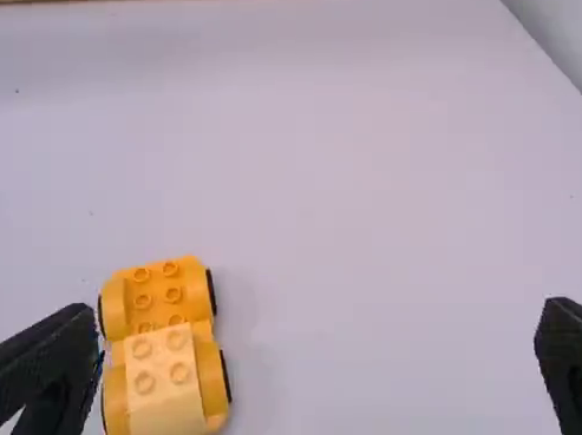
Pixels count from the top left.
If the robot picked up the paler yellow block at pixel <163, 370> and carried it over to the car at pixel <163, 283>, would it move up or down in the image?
Up.
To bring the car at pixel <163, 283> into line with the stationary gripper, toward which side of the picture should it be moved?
Right.
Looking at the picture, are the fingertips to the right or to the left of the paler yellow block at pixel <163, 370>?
Right.
